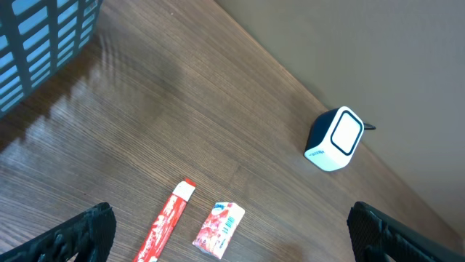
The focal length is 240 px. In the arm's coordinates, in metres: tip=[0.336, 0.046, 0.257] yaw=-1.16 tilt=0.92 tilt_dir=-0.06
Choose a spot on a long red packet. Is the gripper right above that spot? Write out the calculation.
Long red packet: pixel (167, 219)
Going straight down, the gripper lands at: (128, 211)
Offset right in the image ≈ 0.052 m
Offset up in the image ≈ -0.009 m
Image right, in the arm's axes = (cos(yaw), sin(yaw)) = (cos(-1.16), sin(-1.16)) = (0.399, -0.917)
Image up, in the arm's axes = (-sin(yaw), cos(yaw)) = (0.917, 0.399)
Move = offset right * image right + offset up * image up = 0.052 * (0.399, -0.917) + (-0.009) * (0.917, 0.399) = (0.012, -0.051) m
Goal = tip + move = (0.336, 0.046) + (0.012, -0.051) = (0.348, -0.005) m
Length of the move = sqrt(0.012^2 + (-0.051)^2) = 0.052 m
Lined up (within 0.02 m)? 0.052 >= 0.02, so no
